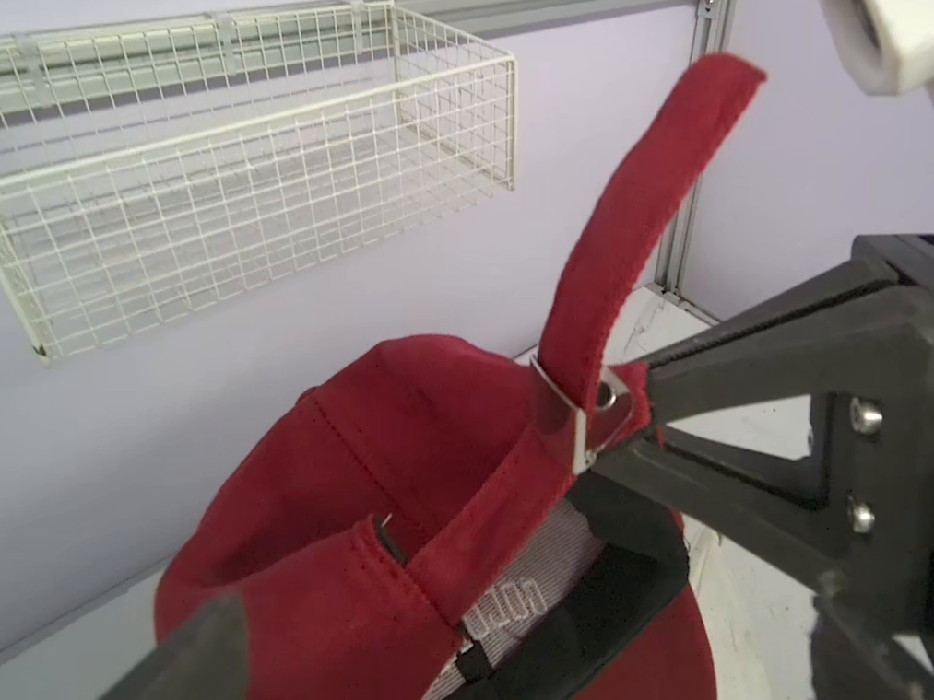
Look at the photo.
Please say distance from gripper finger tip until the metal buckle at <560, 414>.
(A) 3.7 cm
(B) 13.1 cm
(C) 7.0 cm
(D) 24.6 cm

A

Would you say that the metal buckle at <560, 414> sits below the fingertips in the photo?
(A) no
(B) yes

A

